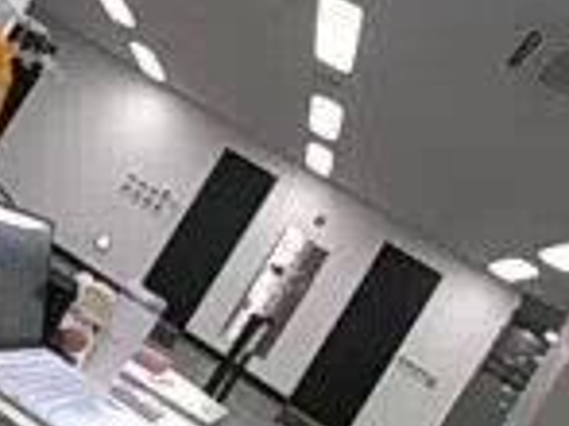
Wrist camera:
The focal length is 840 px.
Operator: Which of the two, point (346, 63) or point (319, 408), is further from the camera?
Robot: point (319, 408)
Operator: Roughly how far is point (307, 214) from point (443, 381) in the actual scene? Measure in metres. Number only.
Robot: 2.02
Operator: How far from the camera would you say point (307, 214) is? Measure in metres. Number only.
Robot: 8.14
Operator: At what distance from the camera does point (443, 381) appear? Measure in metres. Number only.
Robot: 8.43
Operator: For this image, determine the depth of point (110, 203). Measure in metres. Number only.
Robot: 7.70
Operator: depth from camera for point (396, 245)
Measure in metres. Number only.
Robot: 8.34
